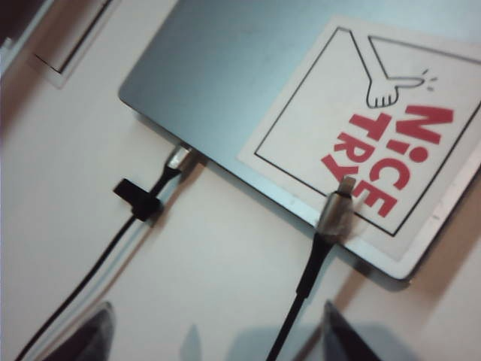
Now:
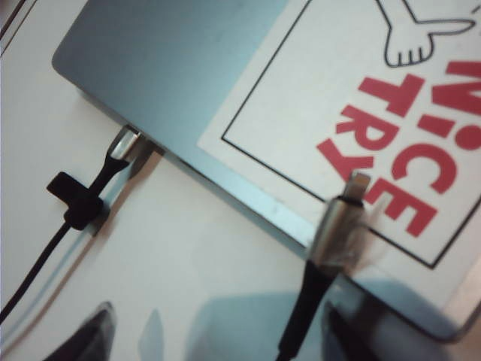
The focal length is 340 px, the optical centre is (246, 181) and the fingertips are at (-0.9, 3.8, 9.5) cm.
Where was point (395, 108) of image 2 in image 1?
[373, 135]
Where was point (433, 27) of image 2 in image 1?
[398, 82]
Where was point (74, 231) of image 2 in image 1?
[138, 222]
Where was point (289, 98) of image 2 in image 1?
[302, 127]
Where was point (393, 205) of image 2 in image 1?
[370, 197]
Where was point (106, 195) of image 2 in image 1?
[162, 196]
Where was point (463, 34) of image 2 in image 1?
[417, 87]
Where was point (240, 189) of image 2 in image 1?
[268, 188]
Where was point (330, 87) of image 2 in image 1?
[330, 120]
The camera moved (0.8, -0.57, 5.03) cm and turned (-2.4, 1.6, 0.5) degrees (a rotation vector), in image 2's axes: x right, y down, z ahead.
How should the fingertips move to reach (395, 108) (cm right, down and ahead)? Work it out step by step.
Match in image 1: (373, 135)
Lens distortion: small
Without the rotation = (373, 135) rotated by (2.4, -1.6, -0.5) degrees = (363, 120)
Shift in x = 363 − 395 = -32 px
Pixels from centre = 363 − 246 = 117 px
Depth = (focal length × move right − pixels from centre × move ahead) / shift = (340 × 0.8 − 117 × 5.03) / (-32) = (272 − 588.51) / (-32) = -316.51 / (-32) = 9.9 cm
Right of the camera = (x − centre x) × depth / focal length = (395 − 246) × 9.9 / 340 = 4.3 cm
Down from the camera = (y − centre y) × depth / focal length = (108 − 181) × 9.9 / 340 = -2.1 cm
Offset = (right, down, depth) − fingertips = (4.3, -2.1, 9.9) − (-0.9, 3.8, 9.5) = (5.2, -5.9, 0.4) cm
Between the fingers? no
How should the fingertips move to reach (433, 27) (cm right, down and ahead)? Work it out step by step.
Match in image 1: (398, 82)
Lens distortion: small
Without the rotation = (398, 82) rotated by (2.4, -1.6, -0.5) degrees = (388, 66)
Shift in x = 388 − 433 = -45 px
Pixels from centre = 388 − 246 = 142 px
Depth = (focal length × move right − pixels from centre × move ahead) / shift = (340 × 0.8 − 142 × 5.03) / (-45) = (272 − 714.26) / (-45) = -442.26 / (-45) = 9.8 cm
Right of the camera = (x − centre x) × depth / focal length = (433 − 246) × 9.8 / 340 = 5.4 cm
Down from the camera = (y − centre y) × depth / focal length = (27 − 181) × 9.8 / 340 = -4.4 cm
Offset = (right, down, depth) − fingertips = (5.4, -4.4, 9.8) − (-0.9, 3.8, 9.5) = (6.3, -8.2, 0.3) cm
Between the fingers? no
